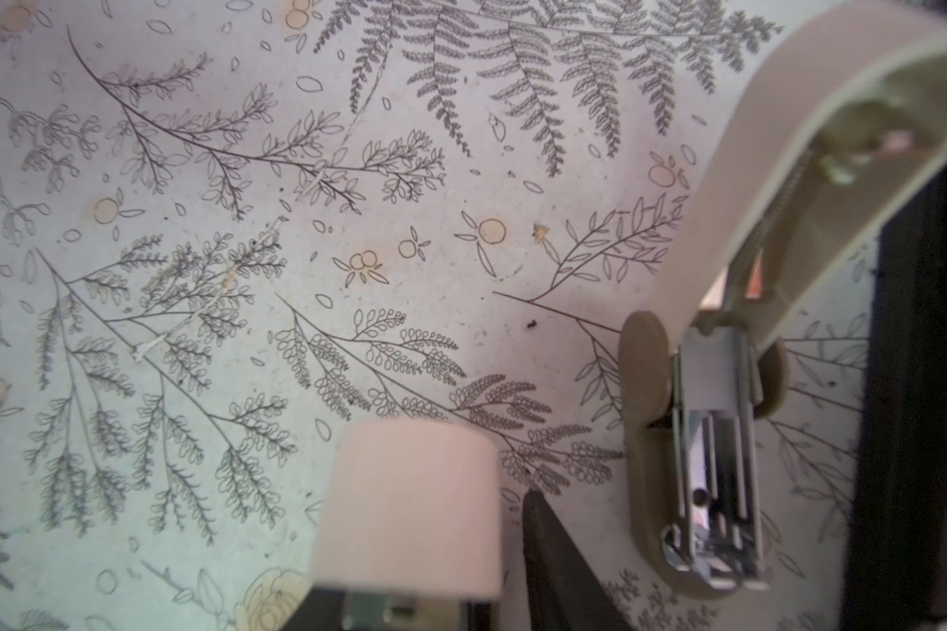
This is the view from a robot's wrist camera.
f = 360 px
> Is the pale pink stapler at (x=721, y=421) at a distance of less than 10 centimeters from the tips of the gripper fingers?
yes
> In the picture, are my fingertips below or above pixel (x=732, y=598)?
above
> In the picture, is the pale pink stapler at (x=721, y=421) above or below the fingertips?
above
